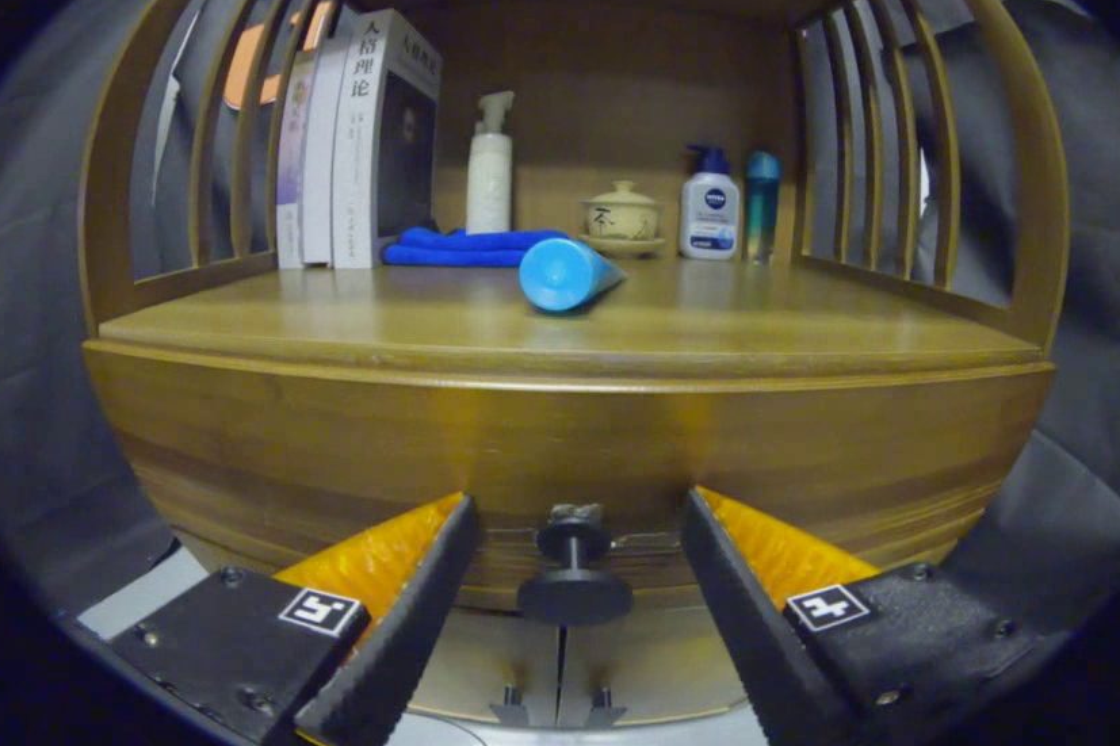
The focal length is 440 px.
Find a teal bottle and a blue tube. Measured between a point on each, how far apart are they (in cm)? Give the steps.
Teal bottle: at (761, 201), depth ~ 43.8 cm
Blue tube: at (569, 274), depth ~ 17.1 cm
Offset in the image plane ~ 25.2 cm
Depth offset = 43.8 - 17.1 = 26.7 cm
Distance = sqrt(offset in the image plane**2 + depth offset**2) = sqrt(25.2**2 + 26.7**2) = 36.7 cm
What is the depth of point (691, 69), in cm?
40.4
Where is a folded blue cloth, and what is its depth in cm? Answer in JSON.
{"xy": [467, 244], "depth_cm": 33.1}
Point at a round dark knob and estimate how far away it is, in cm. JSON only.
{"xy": [574, 574], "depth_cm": 10.3}
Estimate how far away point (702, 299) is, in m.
0.219
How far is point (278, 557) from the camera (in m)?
0.148
